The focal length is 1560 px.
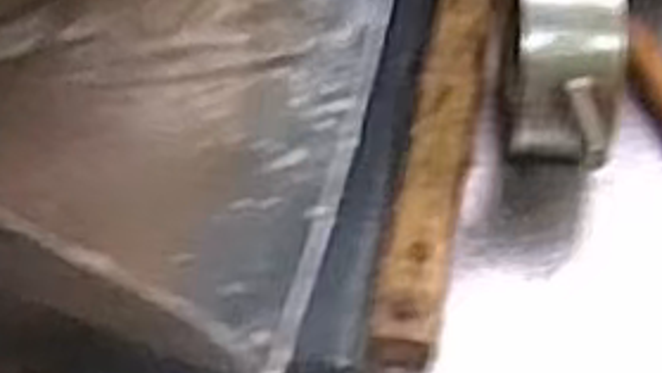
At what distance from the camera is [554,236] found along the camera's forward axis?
0.824m

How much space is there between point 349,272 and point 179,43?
1.220 ft

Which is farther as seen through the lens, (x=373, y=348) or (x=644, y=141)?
(x=644, y=141)

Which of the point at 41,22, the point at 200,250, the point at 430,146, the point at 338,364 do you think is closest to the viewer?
the point at 200,250

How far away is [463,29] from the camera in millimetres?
845

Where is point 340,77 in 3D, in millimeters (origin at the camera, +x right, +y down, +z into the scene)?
(2, -23, 331)

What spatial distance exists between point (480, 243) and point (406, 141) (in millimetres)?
77

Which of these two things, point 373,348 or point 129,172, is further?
point 373,348

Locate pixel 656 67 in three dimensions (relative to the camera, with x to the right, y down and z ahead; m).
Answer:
(0.174, -0.064, 0.826)

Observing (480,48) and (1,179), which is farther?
(480,48)

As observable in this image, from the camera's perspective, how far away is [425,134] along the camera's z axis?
0.795 m

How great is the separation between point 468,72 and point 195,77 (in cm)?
49.9

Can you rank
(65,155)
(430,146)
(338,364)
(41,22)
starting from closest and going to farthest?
(65,155), (41,22), (338,364), (430,146)

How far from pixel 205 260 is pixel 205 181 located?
2.3 cm

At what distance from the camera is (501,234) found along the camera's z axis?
826mm

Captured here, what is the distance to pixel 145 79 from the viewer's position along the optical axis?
35.4cm

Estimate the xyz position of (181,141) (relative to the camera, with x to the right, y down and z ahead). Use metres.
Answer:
(-0.032, -0.010, 0.335)

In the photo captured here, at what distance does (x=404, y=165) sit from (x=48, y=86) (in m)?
0.426

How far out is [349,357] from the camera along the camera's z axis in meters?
0.693

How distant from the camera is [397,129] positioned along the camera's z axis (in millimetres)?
789

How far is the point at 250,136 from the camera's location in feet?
1.077

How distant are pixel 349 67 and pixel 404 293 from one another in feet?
1.349

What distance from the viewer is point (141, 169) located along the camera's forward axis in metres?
0.332
